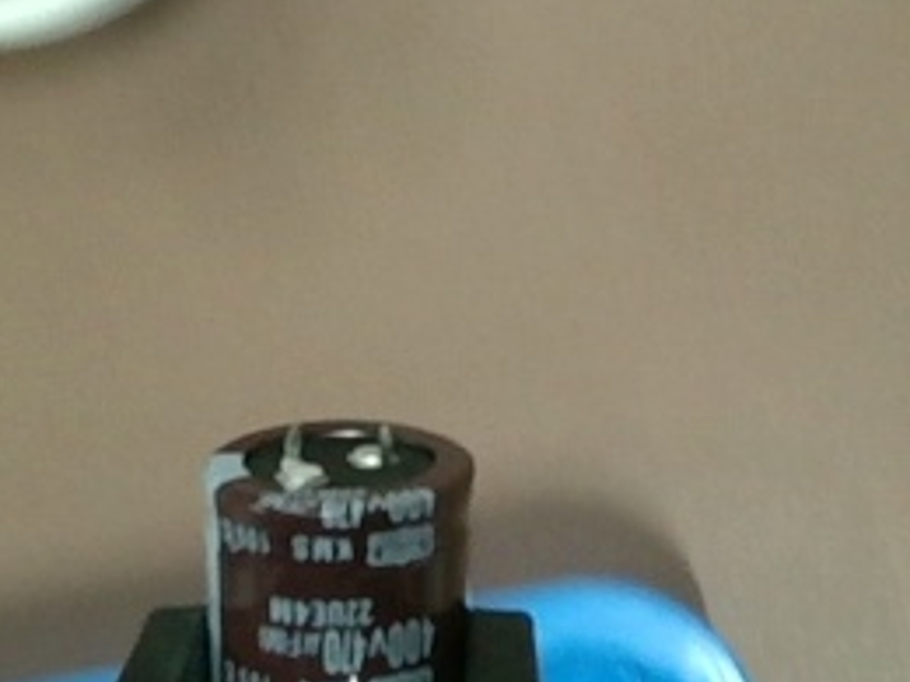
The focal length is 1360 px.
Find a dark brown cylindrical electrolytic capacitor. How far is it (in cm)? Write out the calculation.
Location: (334, 648)
Endpoints: (216, 660), (464, 665)
Span in pixels = √((464 - 216)² + (665 - 660)²) = 248 px
True span ≈ 2.6 cm
Depth = focal length · true span / span in pixels = 1360 · 2.6 / 248 = 14.3 cm
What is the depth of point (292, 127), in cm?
32.2
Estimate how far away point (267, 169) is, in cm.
32.3
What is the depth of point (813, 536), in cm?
32.0
